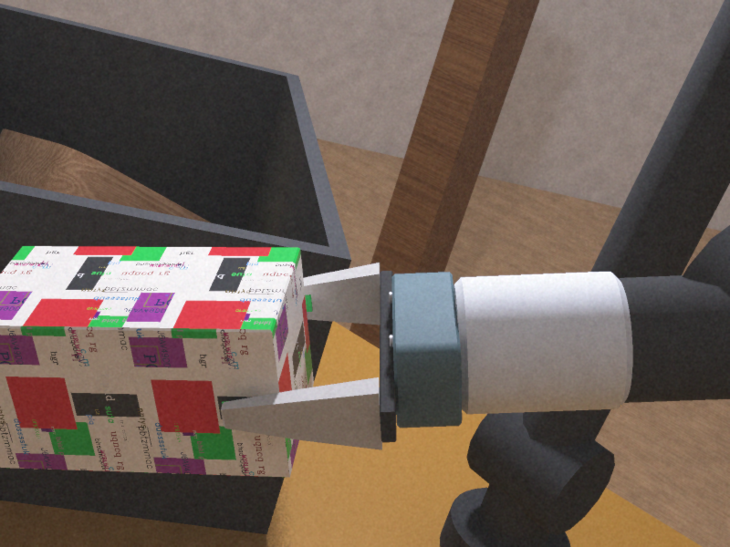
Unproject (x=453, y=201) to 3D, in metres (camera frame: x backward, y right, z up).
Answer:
(-2.456, 0.209, 0.170)

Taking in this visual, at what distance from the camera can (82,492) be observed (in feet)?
2.261

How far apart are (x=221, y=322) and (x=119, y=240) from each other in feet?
0.740

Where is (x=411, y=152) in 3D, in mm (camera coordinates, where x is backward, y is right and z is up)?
(-2417, 110, 282)

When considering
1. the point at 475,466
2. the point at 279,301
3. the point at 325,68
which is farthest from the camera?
the point at 325,68

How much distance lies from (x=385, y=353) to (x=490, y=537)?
350mm

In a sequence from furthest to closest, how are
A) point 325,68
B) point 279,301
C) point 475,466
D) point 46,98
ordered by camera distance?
point 325,68 > point 46,98 > point 475,466 > point 279,301

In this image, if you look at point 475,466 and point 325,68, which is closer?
point 475,466

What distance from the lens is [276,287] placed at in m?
0.427

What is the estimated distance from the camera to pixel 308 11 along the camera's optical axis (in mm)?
3837

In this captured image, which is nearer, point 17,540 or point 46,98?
point 17,540

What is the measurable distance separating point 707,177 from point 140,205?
1.316ft

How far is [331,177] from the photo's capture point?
371.4cm

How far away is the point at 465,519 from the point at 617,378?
35.6 cm

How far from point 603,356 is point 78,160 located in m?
0.458

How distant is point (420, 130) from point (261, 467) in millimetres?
2007

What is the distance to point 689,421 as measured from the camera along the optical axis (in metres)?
2.785

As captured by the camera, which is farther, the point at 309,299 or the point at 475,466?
the point at 475,466

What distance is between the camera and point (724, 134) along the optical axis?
24.81 inches

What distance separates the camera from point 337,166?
3837mm

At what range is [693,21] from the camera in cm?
405.6

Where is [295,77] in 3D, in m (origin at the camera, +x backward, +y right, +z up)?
(-0.980, -0.066, 0.185)

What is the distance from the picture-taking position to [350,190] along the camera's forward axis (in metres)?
3.644
